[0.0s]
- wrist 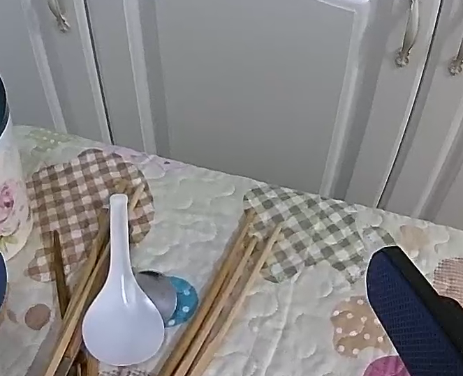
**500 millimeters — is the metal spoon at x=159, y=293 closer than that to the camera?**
yes

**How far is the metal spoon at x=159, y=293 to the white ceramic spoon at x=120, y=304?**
roughly 28 millimeters

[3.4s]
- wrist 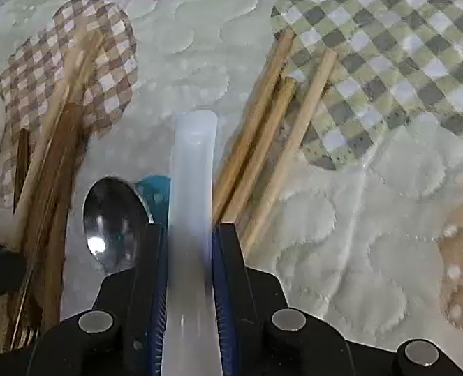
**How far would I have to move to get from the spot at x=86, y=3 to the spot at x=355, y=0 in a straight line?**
roughly 177 millimeters

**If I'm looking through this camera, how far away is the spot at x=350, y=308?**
roughly 142 millimeters

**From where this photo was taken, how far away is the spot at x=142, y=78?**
roughly 213 millimeters

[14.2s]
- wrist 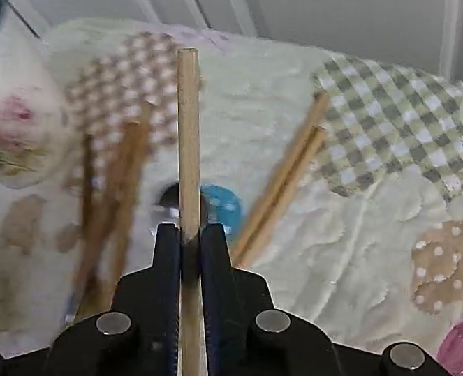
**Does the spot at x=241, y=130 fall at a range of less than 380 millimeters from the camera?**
yes

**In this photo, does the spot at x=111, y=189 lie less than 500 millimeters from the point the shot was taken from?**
yes

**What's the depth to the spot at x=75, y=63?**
roughly 351 millimeters

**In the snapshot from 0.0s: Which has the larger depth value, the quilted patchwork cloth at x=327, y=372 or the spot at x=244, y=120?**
the spot at x=244, y=120

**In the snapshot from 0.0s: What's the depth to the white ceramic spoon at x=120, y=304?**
roughly 286 millimeters

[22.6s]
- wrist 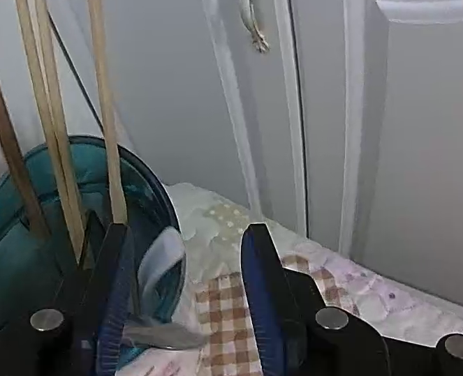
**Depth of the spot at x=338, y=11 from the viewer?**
roughly 365 millimeters

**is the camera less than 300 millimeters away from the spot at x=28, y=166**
yes

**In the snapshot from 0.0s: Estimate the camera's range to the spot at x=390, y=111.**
roughly 539 millimeters

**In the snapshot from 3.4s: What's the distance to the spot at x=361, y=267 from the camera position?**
roughly 146 millimeters

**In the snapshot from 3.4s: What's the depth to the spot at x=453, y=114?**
roughly 146 millimeters

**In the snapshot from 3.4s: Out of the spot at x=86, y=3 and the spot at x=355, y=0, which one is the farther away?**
the spot at x=86, y=3

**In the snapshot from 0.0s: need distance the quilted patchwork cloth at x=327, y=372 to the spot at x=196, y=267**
roughly 126 millimeters

